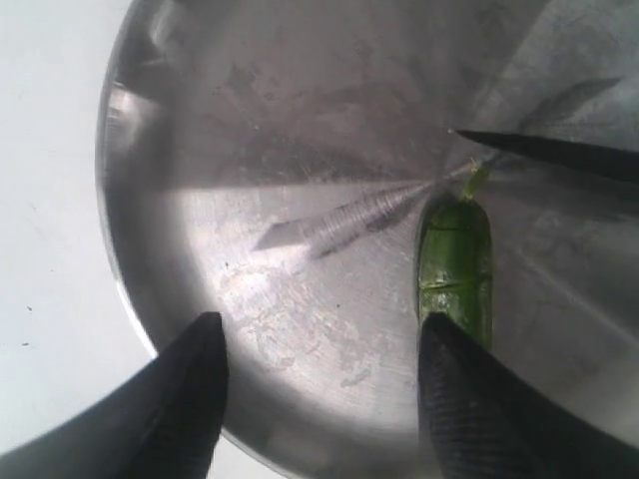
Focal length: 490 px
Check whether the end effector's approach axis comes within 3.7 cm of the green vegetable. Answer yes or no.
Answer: No.
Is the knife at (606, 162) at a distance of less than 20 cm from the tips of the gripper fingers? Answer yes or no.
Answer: Yes.
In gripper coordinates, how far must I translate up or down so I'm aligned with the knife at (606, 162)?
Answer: Up by 2.5 cm.
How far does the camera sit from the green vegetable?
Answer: 18.4 cm.
